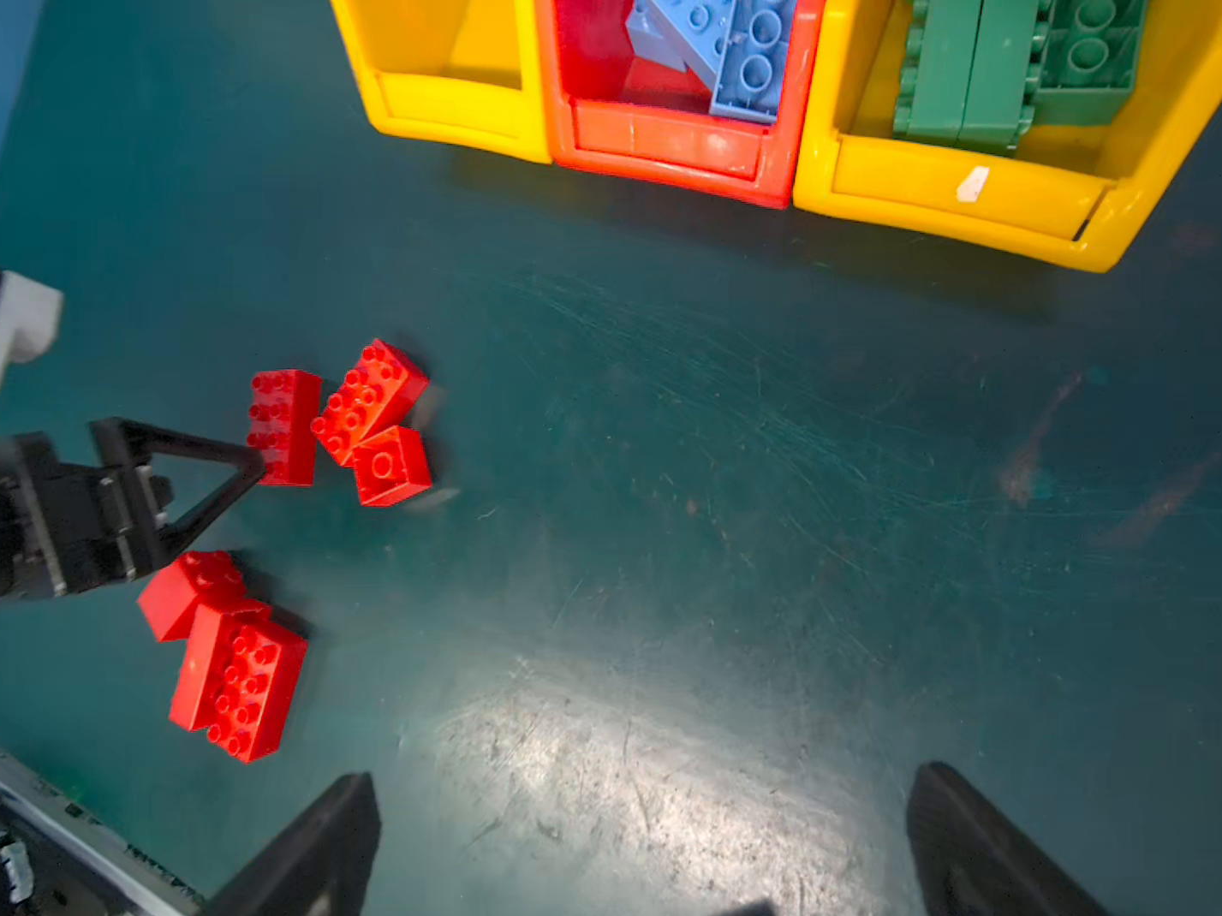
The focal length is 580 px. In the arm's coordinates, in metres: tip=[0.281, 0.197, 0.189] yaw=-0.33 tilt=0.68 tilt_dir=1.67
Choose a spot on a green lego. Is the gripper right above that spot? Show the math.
Green lego: at (1089, 69)
Where the gripper would land: (738, 657)
Offset right in the picture ≈ 0.143 m
Offset up in the picture ≈ 0.213 m
Picture right, in the arm's axes = (cos(yaw), sin(yaw)) = (cos(-0.33), sin(-0.33)) = (0.946, -0.324)
Picture up, in the arm's axes = (-sin(yaw), cos(yaw)) = (0.324, 0.946)
Move = offset right × picture right + offset up × picture up = 0.143 × (0.946, -0.324) + 0.213 × (0.324, 0.946) = (0.204, 0.155) m
New position = tip + move = (0.281, 0.197) + (0.204, 0.155) = (0.485, 0.352) m
Length of the move = √(0.204² + 0.155²) = 0.256 m
Lined up (within 0.02 m)? 0.256 ≥ 0.02, so no
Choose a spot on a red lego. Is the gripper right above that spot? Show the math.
Red lego: at (284, 408)
Where the gripper would land: (738, 657)
Offset right in the picture ≈ -0.250 m
Offset up in the picture ≈ 0.125 m
Picture right, in the arm's axes = (cos(yaw), sin(yaw)) = (cos(-0.33), sin(-0.33)) = (0.946, -0.324)
Picture up, in the arm's axes = (-sin(yaw), cos(yaw)) = (0.324, 0.946)
Move = offset right × picture right + offset up × picture up = -0.250 × (0.946, -0.324) + 0.125 × (0.324, 0.946) = (-0.196, 0.199) m
New position = tip + move = (0.281, 0.197) + (-0.196, 0.199) = (0.085, 0.396) m
Length of the move = √((-0.196)² + 0.199²) = 0.279 m
Lined up (within 0.02 m)? 0.279 ≥ 0.02, so no
